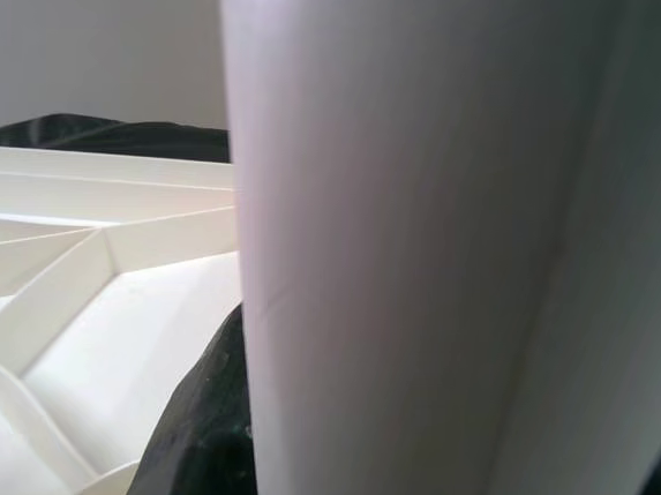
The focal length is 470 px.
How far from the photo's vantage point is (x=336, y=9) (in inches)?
1.80

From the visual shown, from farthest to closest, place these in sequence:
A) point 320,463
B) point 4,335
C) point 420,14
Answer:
point 4,335
point 320,463
point 420,14

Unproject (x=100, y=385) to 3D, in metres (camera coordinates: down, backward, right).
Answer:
(0.064, -0.216, -0.106)

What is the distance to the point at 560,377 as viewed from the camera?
0.055m

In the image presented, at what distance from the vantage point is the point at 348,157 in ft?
0.164

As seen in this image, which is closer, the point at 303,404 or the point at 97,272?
the point at 303,404

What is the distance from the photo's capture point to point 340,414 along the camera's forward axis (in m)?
0.061

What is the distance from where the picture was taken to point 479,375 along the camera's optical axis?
0.180 feet

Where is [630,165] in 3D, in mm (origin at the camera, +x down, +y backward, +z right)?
(-8, -45, 30)

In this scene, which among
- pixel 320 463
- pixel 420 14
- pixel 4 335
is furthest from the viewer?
pixel 4 335

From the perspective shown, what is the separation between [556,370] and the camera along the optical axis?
0.180 feet

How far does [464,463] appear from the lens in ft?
0.200

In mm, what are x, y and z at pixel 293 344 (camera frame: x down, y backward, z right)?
(13, -61, -5)

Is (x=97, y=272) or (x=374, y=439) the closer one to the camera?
(x=374, y=439)

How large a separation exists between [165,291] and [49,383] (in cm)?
8.7

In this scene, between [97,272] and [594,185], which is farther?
[97,272]

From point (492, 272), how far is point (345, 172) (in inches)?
0.76

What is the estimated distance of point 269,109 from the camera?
54mm

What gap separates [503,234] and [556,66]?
0.66 inches

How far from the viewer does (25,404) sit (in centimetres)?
19.1

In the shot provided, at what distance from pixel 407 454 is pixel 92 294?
269 millimetres
